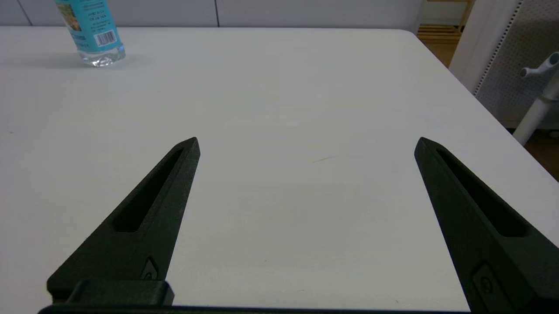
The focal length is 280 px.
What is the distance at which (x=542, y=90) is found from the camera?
3.524ft

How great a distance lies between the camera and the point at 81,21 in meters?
0.409

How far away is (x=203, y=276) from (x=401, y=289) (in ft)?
0.512

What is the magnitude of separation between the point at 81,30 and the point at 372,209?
48.1 cm

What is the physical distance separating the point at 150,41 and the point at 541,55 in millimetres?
1227

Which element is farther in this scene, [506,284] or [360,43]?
[360,43]

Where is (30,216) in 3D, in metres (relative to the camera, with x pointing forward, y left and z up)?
(0.263, 0.234, -0.054)

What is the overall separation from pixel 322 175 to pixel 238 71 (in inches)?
10.07

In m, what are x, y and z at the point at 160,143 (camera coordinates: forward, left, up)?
(0.335, 0.143, 0.018)

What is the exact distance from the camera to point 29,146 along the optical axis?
0.333 m

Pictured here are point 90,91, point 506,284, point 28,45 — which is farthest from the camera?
point 28,45

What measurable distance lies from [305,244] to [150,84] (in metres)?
0.346

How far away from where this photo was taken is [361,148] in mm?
330

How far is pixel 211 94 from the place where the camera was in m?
0.411

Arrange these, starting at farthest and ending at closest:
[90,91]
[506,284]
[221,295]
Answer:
[90,91] → [221,295] → [506,284]

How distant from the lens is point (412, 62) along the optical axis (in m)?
0.490

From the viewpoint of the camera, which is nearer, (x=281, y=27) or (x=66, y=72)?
(x=66, y=72)

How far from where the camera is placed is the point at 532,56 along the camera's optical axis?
971 millimetres

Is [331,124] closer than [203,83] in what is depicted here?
Yes

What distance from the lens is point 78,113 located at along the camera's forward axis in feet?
1.237

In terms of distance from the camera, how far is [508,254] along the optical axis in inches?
2.97

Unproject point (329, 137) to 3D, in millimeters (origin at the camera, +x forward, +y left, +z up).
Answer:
(344, -60, 26)

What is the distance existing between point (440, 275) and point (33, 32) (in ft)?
2.681
